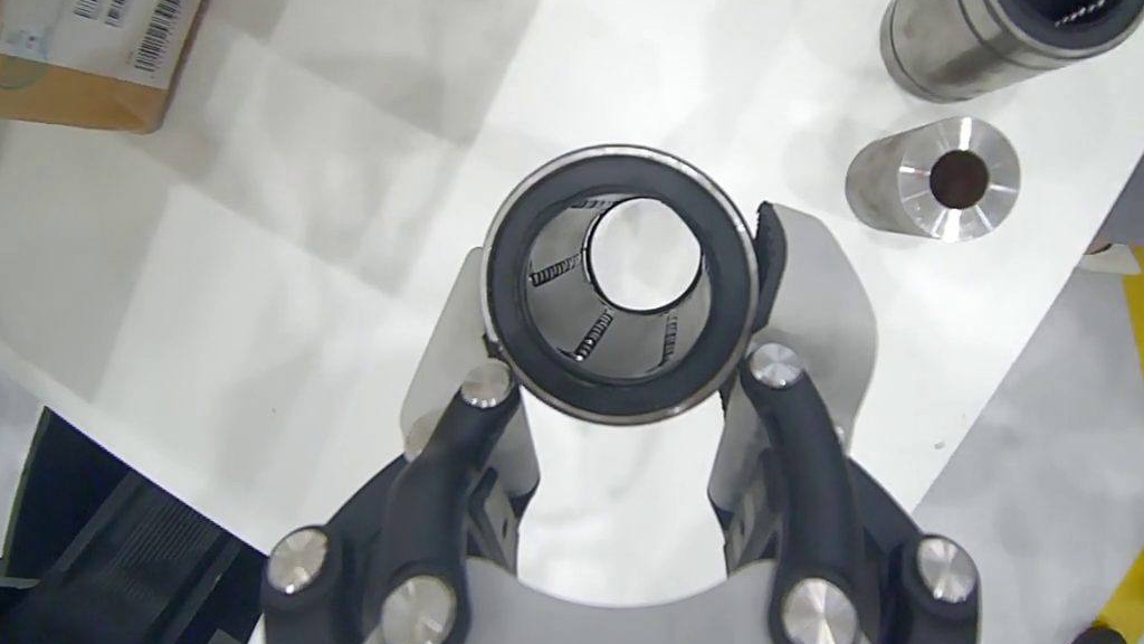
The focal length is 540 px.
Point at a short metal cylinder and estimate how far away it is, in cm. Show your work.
Position in the image: (942, 180)
Edges: (919, 126), (948, 241)
Size in the image = √((948 - 919)² + (241 - 126)²) = 119 px
Actual size ≈ 3.7 cm
Depth = focal length × actual size / size in the image = 540 × 3.7 / 119 = 16.8 cm
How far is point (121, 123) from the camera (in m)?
0.212
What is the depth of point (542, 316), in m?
0.104
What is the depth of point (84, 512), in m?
0.546
